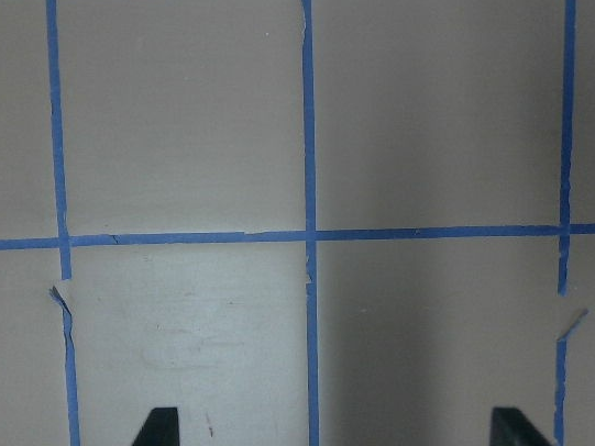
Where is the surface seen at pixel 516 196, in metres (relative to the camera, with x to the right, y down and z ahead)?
(0.208, -0.026, 0.486)

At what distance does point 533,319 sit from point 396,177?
0.19 meters

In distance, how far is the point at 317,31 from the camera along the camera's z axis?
0.48 m

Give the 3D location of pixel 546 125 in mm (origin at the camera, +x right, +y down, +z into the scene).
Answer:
(233, -91, 481)

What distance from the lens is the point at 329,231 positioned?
49.1 cm

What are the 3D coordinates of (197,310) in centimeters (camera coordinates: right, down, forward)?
(-9.8, 8.6, 49.8)

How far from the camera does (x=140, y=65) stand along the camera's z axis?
484 millimetres

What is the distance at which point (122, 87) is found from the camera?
486 mm

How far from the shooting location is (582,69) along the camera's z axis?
1.566 feet

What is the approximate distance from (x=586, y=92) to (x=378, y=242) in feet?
0.78

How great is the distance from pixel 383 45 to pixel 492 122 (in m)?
0.12

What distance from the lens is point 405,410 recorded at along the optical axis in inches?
19.69

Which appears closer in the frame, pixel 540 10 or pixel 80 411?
pixel 540 10

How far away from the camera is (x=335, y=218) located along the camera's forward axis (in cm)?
49.0

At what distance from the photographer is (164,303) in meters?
0.50

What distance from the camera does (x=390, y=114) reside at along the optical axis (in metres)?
0.48

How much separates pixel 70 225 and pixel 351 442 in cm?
35.0

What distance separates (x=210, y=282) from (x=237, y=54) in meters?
0.22

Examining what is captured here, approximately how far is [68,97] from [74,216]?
0.12 m
